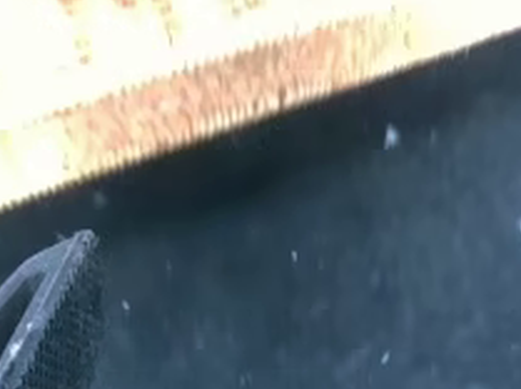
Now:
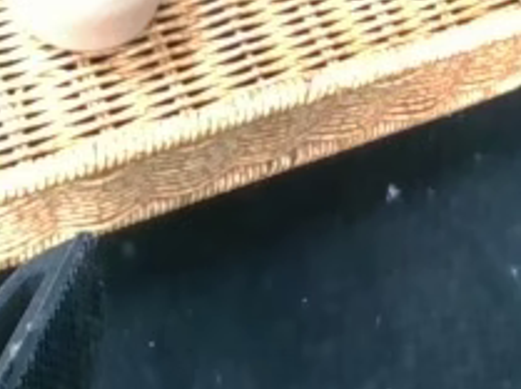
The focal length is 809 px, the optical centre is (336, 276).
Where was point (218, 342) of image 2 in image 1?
[199, 303]
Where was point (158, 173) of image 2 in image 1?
[129, 115]
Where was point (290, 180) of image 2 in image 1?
[278, 122]
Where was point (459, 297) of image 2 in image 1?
[464, 253]
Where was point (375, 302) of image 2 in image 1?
[372, 258]
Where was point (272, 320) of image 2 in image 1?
[260, 278]
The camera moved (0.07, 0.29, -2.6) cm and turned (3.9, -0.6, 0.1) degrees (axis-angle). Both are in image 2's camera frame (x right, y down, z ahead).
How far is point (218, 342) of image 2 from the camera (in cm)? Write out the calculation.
In image 1: (199, 303)
Lens distortion: small
Corrected for the turn = (199, 303) rotated by (-3.9, 0.6, -0.1) degrees = (207, 358)
Disparity in y = 358 - 342 = 16 px
Pixels from centre = 358 - 276 = 82 px
Depth = (focal length * move down - pixels from centre * move ahead) / disparity = (809 * 0.29 - 82 * (-2.6)) / 16 = (234.61 - (-213.2)) / 16 = 447.81 / 16 = 28.0 cm
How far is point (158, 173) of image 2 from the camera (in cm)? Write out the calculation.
In image 1: (129, 115)
Lens distortion: small
Corrected for the turn = (129, 115) rotated by (-3.9, 0.6, -0.1) degrees = (140, 172)
Disparity in x = 140 - 158 = -18 px
Pixels from centre = 140 - 336 = -196 px
Depth = (focal length * move right - pixels from centre * move ahead) / disparity = (809 * 0.07 - (-196) * (-2.6)) / (-18) = (56.63 - 509.6) / (-18) = -452.97 / (-18) = 25.2 cm
